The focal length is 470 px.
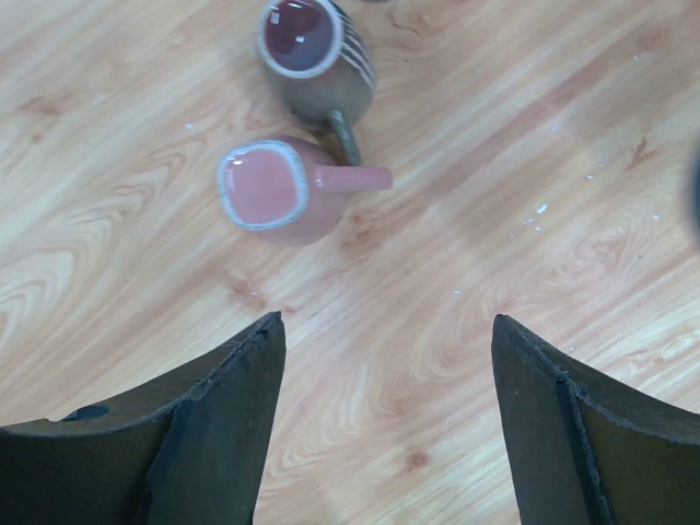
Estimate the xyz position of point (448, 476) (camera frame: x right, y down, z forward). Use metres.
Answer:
(0.072, 0.155, 0.335)

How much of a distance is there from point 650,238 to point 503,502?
0.216 meters

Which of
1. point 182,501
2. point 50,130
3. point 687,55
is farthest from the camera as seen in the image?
point 50,130

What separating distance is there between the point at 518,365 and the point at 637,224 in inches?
9.89

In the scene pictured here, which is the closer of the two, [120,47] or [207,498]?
[207,498]

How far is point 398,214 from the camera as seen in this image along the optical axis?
0.319 meters

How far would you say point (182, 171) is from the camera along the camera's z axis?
1.078 feet

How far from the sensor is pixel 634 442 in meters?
0.060

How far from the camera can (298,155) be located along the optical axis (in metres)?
0.234

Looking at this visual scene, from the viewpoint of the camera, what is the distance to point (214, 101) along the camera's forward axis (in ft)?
1.056

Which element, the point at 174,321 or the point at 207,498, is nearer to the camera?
the point at 207,498

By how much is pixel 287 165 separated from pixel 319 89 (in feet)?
0.148

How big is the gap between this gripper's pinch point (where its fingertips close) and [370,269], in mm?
177

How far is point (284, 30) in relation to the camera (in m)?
0.230

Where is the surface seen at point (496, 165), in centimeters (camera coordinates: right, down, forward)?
(9.8, -6.5, 31.0)

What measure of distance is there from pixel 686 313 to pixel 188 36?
1.268 ft

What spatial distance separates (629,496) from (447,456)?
0.967ft

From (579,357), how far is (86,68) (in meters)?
0.386

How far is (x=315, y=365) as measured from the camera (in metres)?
0.335

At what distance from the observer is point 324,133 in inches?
12.49

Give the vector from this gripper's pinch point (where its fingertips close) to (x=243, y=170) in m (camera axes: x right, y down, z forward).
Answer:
(-0.063, -0.064, 0.086)

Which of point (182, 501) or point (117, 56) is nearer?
point (182, 501)

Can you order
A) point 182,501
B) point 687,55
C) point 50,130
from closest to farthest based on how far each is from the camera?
point 182,501 < point 687,55 < point 50,130

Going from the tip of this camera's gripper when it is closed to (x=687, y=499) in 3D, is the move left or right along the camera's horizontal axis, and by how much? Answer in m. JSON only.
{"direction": "right", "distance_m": 0.027}

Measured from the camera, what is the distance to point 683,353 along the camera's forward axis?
31.2 centimetres

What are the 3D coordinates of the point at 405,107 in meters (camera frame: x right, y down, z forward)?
(0.037, -0.102, 0.312)

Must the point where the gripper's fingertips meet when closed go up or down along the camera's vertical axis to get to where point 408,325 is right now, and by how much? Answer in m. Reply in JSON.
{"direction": "down", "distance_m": 0.025}
